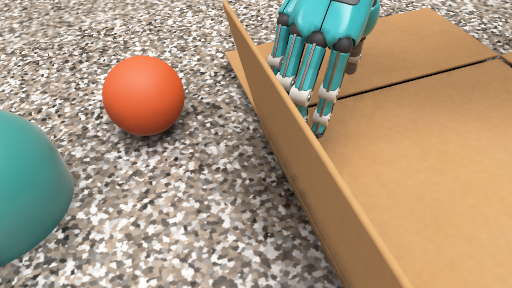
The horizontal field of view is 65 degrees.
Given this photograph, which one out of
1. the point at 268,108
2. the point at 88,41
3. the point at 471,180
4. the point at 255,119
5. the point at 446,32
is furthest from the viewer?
the point at 88,41

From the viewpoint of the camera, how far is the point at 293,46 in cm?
23.2

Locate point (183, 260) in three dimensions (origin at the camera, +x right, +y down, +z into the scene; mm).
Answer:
(-42, 68, 234)

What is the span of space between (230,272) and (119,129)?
157 mm

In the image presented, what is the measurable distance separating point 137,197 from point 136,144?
2.08 inches

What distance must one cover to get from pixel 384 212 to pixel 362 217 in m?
0.13

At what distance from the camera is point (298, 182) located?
23.0cm

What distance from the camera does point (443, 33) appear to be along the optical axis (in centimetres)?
37.8

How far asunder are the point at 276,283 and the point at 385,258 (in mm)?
120

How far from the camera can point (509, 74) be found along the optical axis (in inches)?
13.06

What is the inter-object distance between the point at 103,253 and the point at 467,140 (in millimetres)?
251

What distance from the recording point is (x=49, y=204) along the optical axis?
0.812 ft

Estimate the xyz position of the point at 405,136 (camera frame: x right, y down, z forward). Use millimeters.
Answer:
(106, -5, 286)

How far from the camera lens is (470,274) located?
0.691 feet

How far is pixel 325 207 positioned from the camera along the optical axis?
174 millimetres

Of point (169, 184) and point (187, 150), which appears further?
point (187, 150)

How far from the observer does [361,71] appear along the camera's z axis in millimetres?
341

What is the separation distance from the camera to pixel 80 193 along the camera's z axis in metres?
0.28

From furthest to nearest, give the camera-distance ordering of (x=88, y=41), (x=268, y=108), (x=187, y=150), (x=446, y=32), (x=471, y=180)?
(x=88, y=41) > (x=446, y=32) > (x=187, y=150) > (x=471, y=180) > (x=268, y=108)

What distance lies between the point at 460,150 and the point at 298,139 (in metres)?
0.16

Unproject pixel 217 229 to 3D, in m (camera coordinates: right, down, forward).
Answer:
(-0.024, 0.053, 0.249)

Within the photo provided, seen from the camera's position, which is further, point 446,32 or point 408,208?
point 446,32

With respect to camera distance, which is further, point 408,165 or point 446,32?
point 446,32
